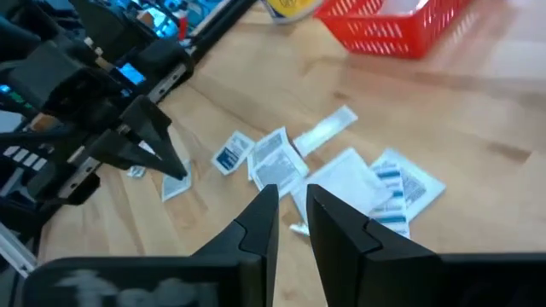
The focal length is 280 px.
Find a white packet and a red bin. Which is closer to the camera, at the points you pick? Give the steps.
White packet: at (228, 159), depth ≈ 31.5 cm
Red bin: at (401, 35), depth ≈ 22.8 cm
Compare the depths: 22.8 < 31.5
Closer to the camera: red bin
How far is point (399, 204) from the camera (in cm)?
18.2
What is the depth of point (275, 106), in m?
0.324
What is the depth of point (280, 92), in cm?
33.6
